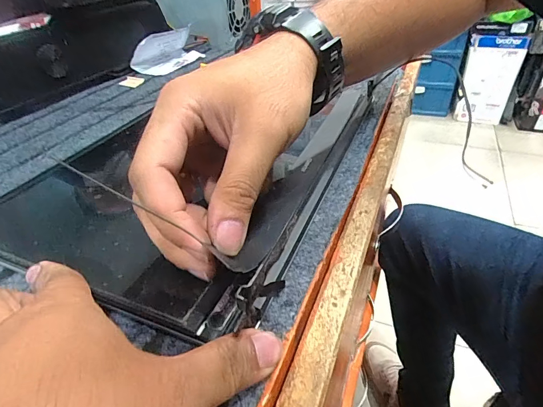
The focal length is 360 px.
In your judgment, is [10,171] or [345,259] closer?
[345,259]

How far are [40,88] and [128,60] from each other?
134mm

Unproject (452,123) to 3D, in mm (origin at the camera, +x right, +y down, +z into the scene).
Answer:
(1077, -478, 2132)

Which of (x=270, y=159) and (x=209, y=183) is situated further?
(x=209, y=183)

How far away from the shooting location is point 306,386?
0.498ft

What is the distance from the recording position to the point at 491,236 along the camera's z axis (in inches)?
20.70

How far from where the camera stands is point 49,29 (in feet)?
1.266

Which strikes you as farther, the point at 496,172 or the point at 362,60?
the point at 496,172

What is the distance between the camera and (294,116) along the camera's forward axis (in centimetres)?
18.8

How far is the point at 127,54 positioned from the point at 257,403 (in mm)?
483

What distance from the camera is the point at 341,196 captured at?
253 millimetres

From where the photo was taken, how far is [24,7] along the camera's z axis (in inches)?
14.35

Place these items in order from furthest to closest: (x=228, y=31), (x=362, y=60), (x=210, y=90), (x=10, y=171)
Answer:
(x=228, y=31) → (x=10, y=171) → (x=362, y=60) → (x=210, y=90)

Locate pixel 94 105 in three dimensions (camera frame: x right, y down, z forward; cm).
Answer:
(-20.0, -11.1, 40.5)

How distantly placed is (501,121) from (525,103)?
141 millimetres

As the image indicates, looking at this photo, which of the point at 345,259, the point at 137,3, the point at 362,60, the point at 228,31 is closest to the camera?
the point at 345,259

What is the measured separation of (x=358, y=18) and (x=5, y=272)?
0.262 m

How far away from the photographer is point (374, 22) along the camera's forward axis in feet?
0.792

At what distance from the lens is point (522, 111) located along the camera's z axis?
199.4 centimetres

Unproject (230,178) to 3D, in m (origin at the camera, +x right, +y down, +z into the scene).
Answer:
(-0.020, -0.012, 0.174)

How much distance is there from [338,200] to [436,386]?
2.012 feet

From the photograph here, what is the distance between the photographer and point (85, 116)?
0.378 meters

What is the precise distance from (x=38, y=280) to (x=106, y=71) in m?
0.366
